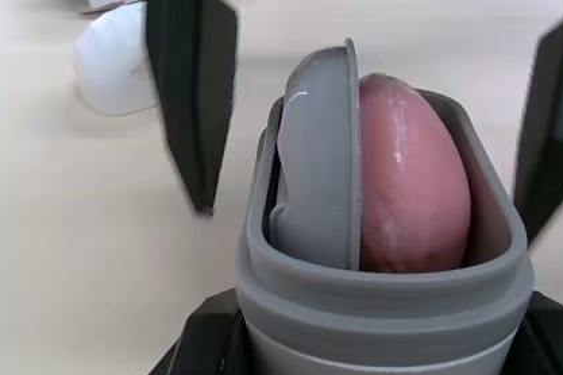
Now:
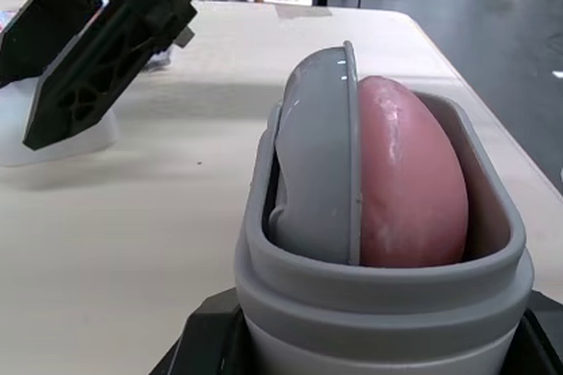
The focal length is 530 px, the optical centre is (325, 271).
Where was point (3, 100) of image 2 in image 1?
[98, 36]
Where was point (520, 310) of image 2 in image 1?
on the gripper
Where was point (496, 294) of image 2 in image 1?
on the gripper
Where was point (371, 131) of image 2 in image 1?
moved
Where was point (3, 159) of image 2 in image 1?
[102, 105]
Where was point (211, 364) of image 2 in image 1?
on the gripper
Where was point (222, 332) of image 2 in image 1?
on the gripper
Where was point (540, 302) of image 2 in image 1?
on the gripper
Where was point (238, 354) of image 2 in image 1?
on the gripper
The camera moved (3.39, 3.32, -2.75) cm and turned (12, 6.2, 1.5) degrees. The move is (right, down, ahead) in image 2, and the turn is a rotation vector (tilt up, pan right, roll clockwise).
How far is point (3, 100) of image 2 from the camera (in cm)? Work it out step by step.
In image 1: (98, 36)
Lens distortion: too large to triangulate
Depth by eye ~ 25.1 cm
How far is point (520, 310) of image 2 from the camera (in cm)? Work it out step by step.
In image 1: it moves with the camera, so can't triangulate
Depth by eye ~ 7.1 cm
